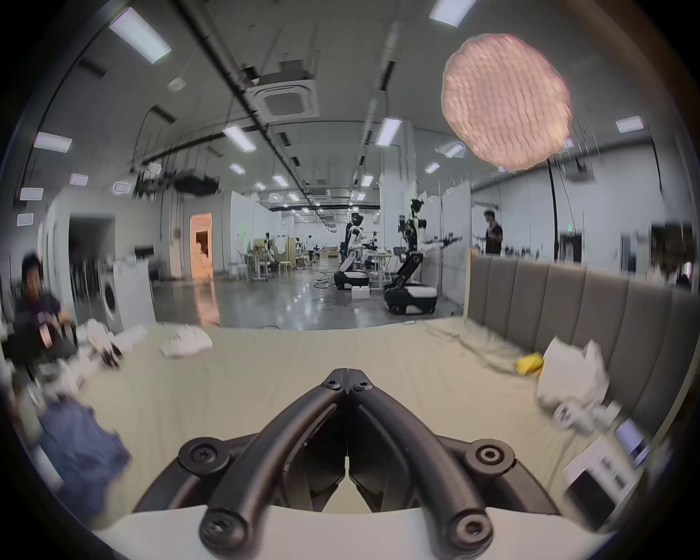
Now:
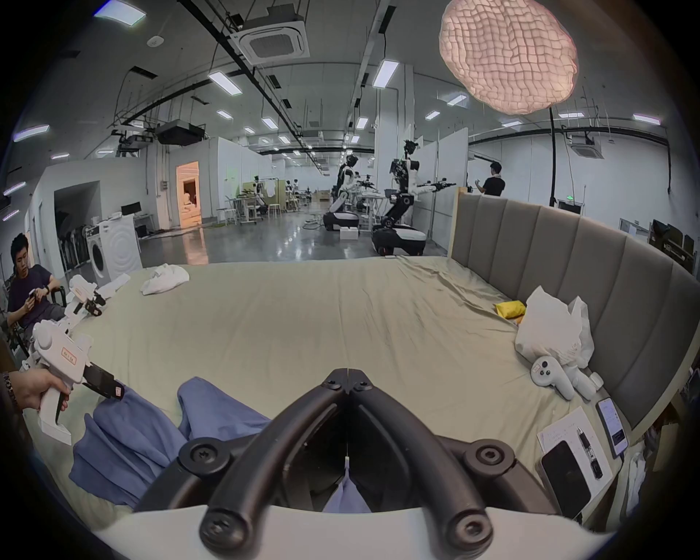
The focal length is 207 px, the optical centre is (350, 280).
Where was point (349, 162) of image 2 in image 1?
[355, 221]
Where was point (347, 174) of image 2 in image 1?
[354, 233]
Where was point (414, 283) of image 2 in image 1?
[437, 349]
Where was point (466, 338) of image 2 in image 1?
[492, 400]
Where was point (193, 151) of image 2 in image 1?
[207, 203]
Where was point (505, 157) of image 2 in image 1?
[503, 199]
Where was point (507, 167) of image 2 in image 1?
[506, 209]
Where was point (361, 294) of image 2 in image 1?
[389, 365]
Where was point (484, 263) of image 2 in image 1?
[500, 321]
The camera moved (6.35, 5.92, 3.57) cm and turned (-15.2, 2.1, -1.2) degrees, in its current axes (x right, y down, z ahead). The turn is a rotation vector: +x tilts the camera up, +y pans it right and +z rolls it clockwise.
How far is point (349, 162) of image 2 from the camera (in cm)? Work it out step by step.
Same point in image 1: (355, 221)
Lens distortion: too large to triangulate
Depth ≈ 367.1 cm
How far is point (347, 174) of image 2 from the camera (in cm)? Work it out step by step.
Same point in image 1: (354, 233)
Lens distortion: too large to triangulate
Depth ≈ 365.5 cm
